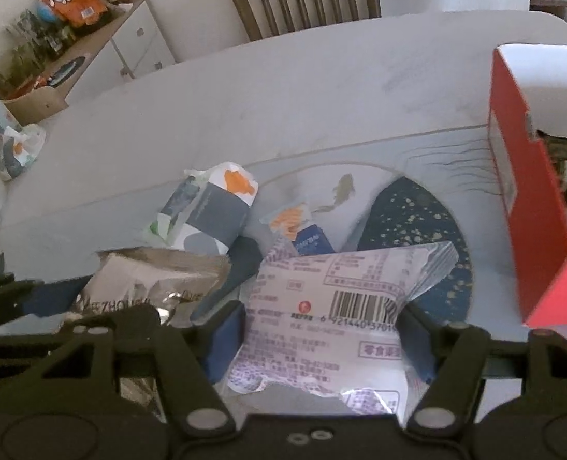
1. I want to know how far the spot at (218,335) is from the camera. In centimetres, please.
10.1 centimetres
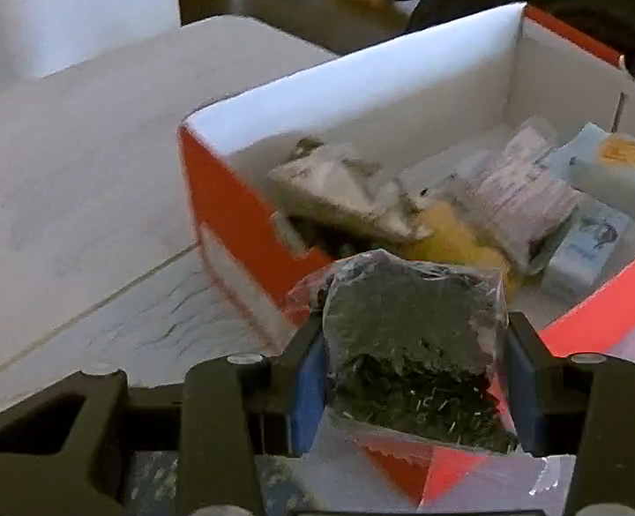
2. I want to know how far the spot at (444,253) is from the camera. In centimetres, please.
35.8 centimetres
